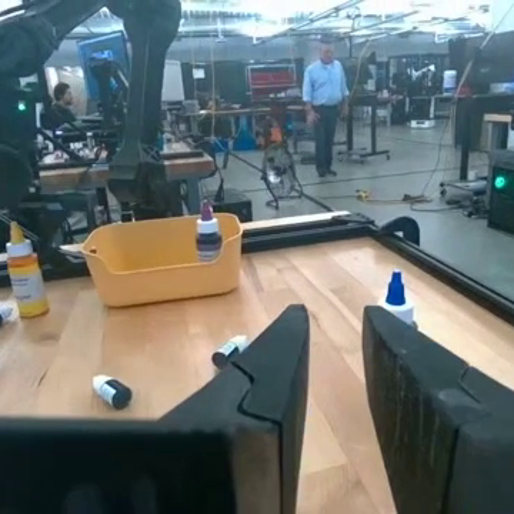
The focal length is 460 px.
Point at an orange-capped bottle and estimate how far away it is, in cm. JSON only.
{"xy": [24, 270], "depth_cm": 55.6}
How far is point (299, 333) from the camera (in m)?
0.087
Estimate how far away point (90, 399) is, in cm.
41.2
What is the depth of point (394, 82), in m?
4.738
